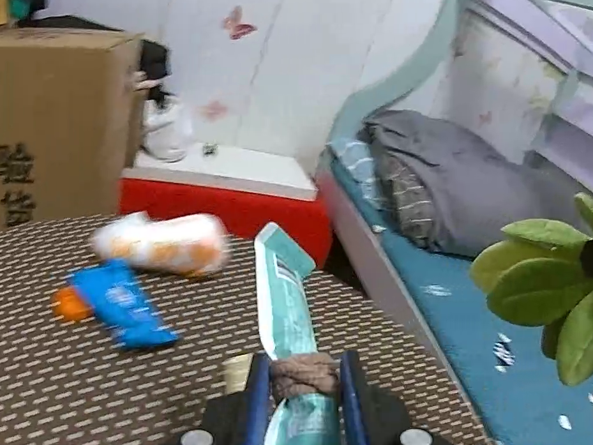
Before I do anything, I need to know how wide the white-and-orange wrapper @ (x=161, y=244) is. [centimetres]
About 4.5 cm.
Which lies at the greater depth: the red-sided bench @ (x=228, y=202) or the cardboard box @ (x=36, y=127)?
The red-sided bench is farther.
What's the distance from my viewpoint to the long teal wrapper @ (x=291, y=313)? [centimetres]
Estimated at 14.3 cm.
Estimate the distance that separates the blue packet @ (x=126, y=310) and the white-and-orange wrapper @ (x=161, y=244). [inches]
I get 2.7 in.
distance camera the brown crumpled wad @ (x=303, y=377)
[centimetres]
I'd estimate 11.6 cm.
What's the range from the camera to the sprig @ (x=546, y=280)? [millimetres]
About 176 mm from the camera.
